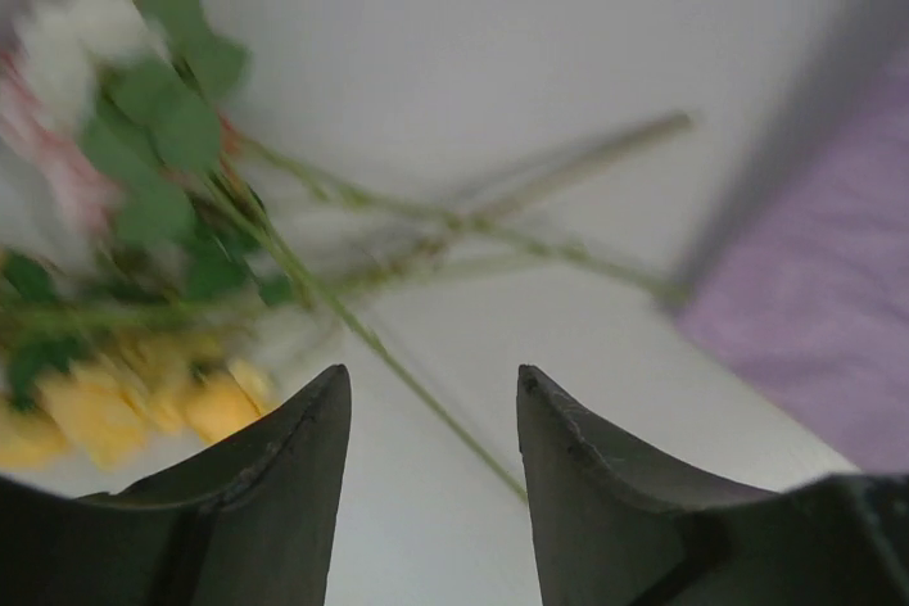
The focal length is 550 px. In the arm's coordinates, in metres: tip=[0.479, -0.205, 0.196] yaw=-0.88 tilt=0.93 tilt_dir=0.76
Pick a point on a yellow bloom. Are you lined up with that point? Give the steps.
Yellow bloom: at (13, 439)
Where the gripper would land if it went straight down: (463, 355)
Offset right in the image ~ -0.251 m
Offset up in the image ~ -0.047 m
Image right, in the arm's axes = (cos(yaw), sin(yaw)) = (cos(-0.88), sin(-0.88)) = (0.637, -0.771)
Image up, in the arm's axes = (-sin(yaw), cos(yaw)) = (0.771, 0.637)
Move = offset right * image right + offset up * image up = -0.251 * (0.637, -0.771) + (-0.047) * (0.771, 0.637) = (-0.196, 0.164) m
Goal = tip + move = (0.479, -0.205) + (-0.196, 0.164) = (0.283, -0.041) m
Distance to move = sqrt((-0.196)**2 + 0.164**2) = 0.256 m
Lined up (within 0.02 m)? 0.256 >= 0.02, so no
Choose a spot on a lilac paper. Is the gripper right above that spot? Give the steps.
Lilac paper: at (833, 308)
Where the gripper would land if it went straight down: (463, 355)
Offset right in the image ~ 0.210 m
Offset up in the image ~ 0.026 m
Image right, in the arm's axes = (cos(yaw), sin(yaw)) = (cos(-0.88), sin(-0.88)) = (0.637, -0.771)
Image up, in the arm's axes = (-sin(yaw), cos(yaw)) = (0.771, 0.637)
Move = offset right * image right + offset up * image up = 0.210 * (0.637, -0.771) + 0.026 * (0.771, 0.637) = (0.154, -0.145) m
Goal = tip + move = (0.479, -0.205) + (0.154, -0.145) = (0.633, -0.350) m
Distance to move = sqrt(0.154**2 + (-0.145)**2) = 0.212 m
Lined up (within 0.02 m)? 0.212 >= 0.02, so no
